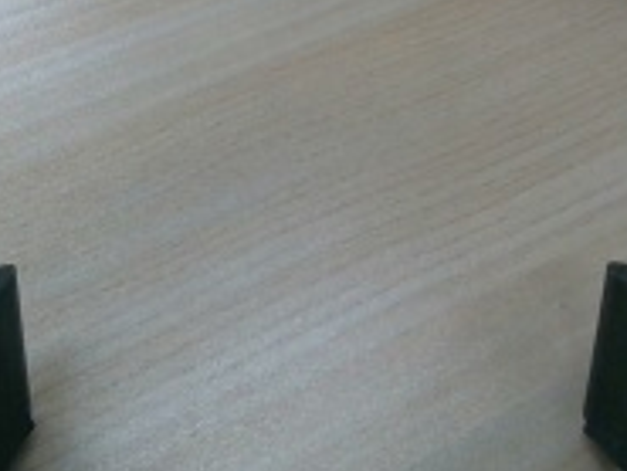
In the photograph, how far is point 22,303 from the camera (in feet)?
0.358

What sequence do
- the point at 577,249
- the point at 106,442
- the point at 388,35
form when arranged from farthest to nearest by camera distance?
1. the point at 388,35
2. the point at 577,249
3. the point at 106,442

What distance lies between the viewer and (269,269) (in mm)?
116

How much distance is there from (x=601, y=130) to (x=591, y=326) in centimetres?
3.9

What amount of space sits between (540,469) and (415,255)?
3.6 centimetres

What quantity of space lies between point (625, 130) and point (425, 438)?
6.9cm

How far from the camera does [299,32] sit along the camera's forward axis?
0.468 ft

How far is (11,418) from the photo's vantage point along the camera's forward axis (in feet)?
0.271

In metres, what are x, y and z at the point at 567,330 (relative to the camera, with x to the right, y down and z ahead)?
(0.038, 0.014, 0.115)

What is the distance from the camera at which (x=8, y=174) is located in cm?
12.1

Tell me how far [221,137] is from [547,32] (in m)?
0.067

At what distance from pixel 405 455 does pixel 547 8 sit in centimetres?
9.6

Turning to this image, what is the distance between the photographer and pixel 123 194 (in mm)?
121

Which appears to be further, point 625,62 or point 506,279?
point 625,62

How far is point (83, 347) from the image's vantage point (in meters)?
0.107

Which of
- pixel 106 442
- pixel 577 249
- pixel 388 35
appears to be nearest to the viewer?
pixel 106 442

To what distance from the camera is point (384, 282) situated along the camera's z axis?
0.116 m

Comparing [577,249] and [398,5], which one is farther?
[398,5]

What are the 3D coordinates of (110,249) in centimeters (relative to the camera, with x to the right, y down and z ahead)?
(-3.3, 0.2, 11.5)

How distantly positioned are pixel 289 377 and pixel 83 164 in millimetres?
51

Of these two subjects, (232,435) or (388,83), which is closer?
(232,435)

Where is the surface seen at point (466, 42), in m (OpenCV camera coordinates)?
(0.029, -0.037, 0.144)

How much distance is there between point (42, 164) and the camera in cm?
12.3
